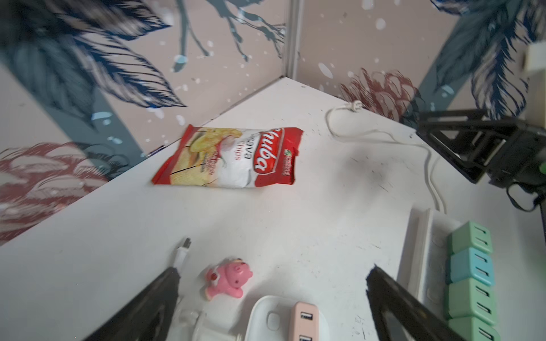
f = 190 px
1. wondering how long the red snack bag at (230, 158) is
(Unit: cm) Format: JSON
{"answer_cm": 25.9}
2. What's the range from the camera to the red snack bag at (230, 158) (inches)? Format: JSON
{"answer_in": 14.5}
